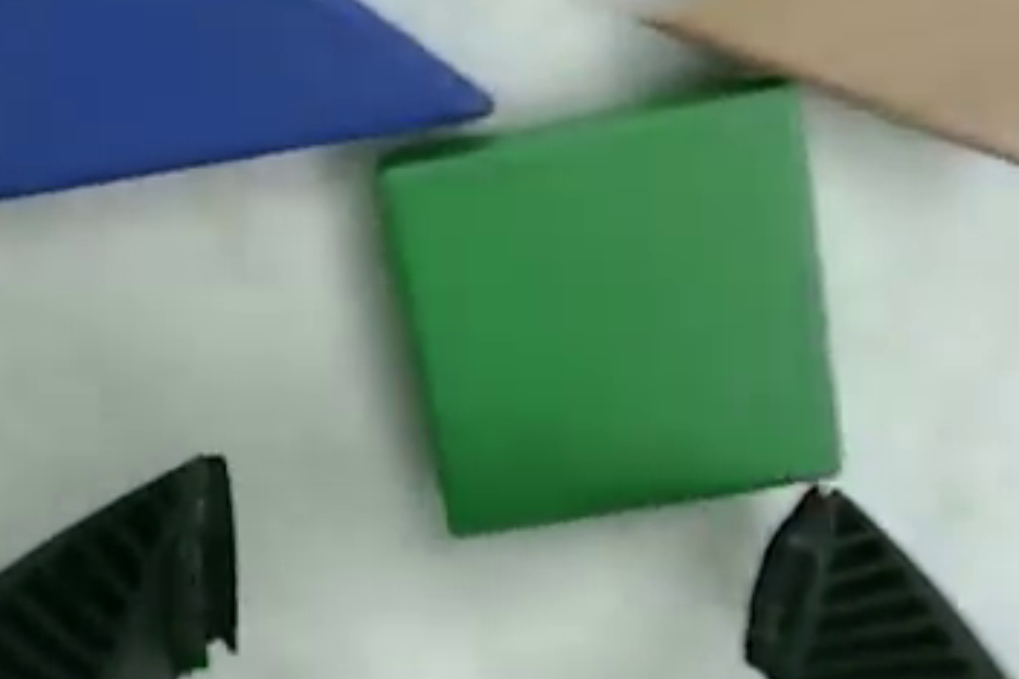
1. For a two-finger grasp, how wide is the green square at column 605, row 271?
Approx. 3.4 cm.
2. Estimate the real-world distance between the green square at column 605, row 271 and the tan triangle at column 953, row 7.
Approx. 3.3 cm.
